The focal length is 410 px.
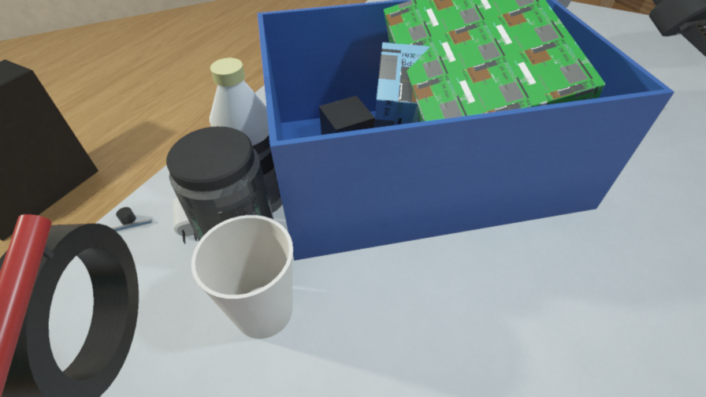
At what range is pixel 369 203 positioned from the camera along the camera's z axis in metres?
0.416

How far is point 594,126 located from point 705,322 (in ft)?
0.750

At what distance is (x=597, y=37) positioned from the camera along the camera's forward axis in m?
0.460

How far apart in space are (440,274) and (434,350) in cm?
8.7

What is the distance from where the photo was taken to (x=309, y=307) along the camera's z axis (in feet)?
1.393

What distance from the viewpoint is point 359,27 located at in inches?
21.38

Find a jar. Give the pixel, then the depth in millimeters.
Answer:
(217, 177), 348 millimeters

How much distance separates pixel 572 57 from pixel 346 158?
248mm

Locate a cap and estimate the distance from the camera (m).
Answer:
(125, 216), 0.491 m

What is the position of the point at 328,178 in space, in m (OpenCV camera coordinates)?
(-0.022, -0.019, 0.378)

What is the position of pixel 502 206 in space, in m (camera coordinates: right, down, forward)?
(0.171, 0.009, 0.467)

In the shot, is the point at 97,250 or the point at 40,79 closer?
the point at 97,250

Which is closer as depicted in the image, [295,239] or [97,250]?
[97,250]

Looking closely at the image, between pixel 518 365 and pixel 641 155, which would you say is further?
pixel 641 155

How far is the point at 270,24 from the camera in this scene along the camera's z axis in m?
0.517

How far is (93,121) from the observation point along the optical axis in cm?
201.2

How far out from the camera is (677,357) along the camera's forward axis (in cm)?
38.7

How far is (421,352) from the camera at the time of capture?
1.286 feet

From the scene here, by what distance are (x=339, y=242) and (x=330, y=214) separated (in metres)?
0.050

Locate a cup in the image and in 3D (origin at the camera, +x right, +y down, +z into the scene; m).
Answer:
[247, 268], at (-0.107, 0.071, 0.413)
